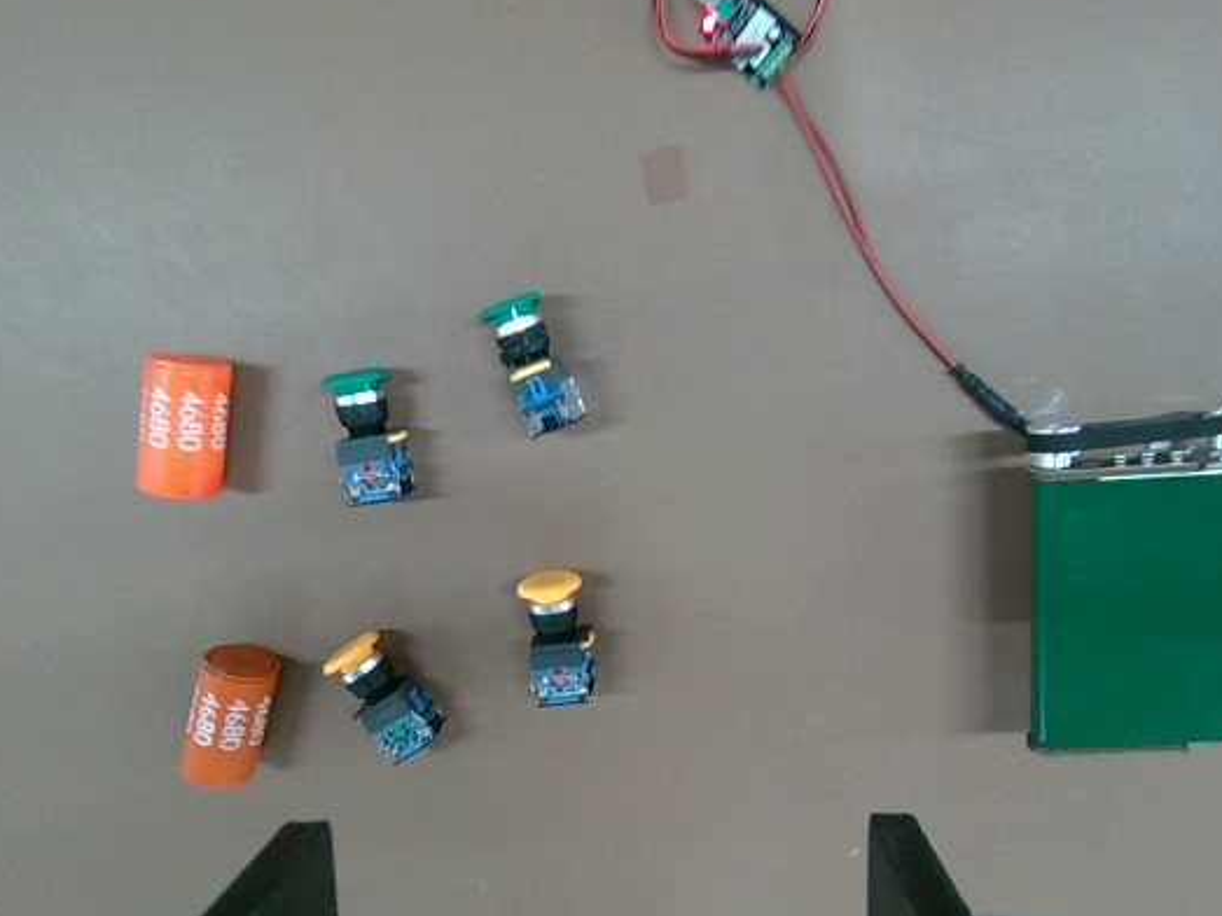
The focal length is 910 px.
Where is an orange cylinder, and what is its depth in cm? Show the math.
Pixel: (185, 386)
Opposite edges: (177, 499), (189, 357)
Apparent size = sqrt((189 - 177)^2 + (499 - 357)^2) = 143 px
Physical size: about 8.3 cm
Depth = focal length * physical size / apparent size = 910 * 8.3 / 143 = 52.8 cm
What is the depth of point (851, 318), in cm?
52.2
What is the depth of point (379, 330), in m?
0.543
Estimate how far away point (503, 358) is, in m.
0.518
